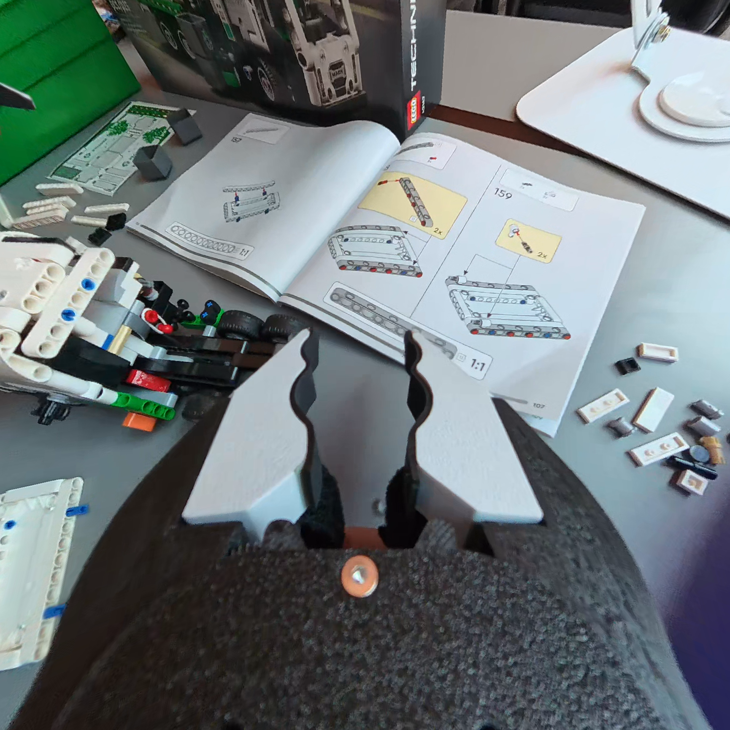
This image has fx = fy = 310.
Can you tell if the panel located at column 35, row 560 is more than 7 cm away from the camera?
yes

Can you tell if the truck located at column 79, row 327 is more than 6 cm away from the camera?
yes

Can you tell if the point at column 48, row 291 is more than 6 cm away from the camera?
yes

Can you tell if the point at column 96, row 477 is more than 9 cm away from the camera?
yes

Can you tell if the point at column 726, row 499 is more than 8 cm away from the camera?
yes

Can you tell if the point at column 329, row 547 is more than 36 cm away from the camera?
no

